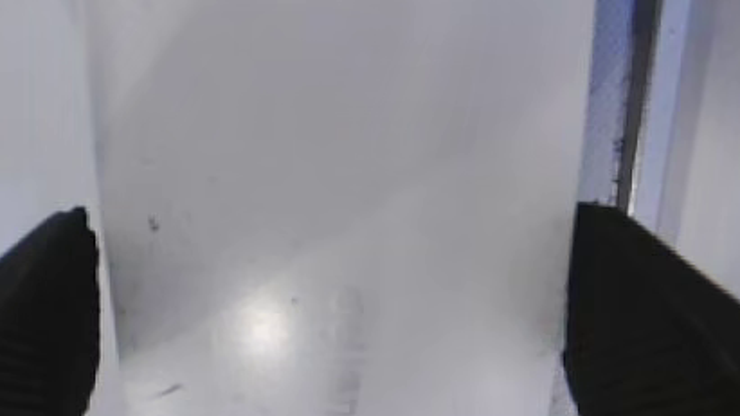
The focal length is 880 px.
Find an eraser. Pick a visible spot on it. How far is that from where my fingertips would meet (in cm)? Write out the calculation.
Where the fingertips would meet: at (330, 264), depth ~ 12.1 cm
Eraser: at (335, 94), depth ~ 11.1 cm
Ahead = object depth - fingertip depth = 11.1 - 12.1 = -1.0 cm
Right of the fingertips ~ 0.1 cm
Down from the fingertips ~ -2.3 cm
Distance = sqrt(ahead**2 + right**2 + down**2) = sqrt((-1.0)**2 + 0.1**2 + (-2.3)**2) = 2.5 cm
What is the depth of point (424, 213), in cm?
11.6
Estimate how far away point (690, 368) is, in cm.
8.3
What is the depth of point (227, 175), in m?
0.113
